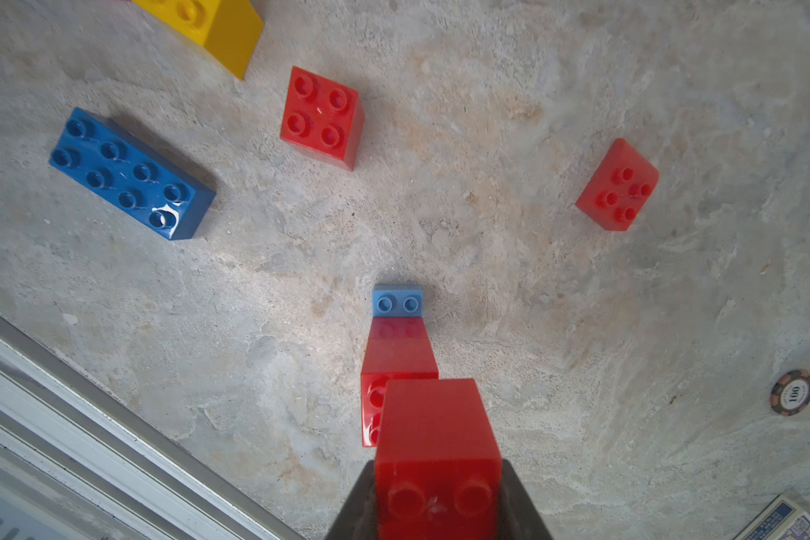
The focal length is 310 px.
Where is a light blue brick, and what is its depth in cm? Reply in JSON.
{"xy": [397, 298], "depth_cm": 20.1}
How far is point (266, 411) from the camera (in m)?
0.224
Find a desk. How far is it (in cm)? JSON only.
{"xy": [559, 298], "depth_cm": 23.4}
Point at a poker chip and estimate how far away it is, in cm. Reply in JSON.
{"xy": [791, 392], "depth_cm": 27.9}
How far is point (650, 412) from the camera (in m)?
0.266
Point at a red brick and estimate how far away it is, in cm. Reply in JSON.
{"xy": [438, 434], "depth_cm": 8.5}
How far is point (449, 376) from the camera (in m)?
0.236
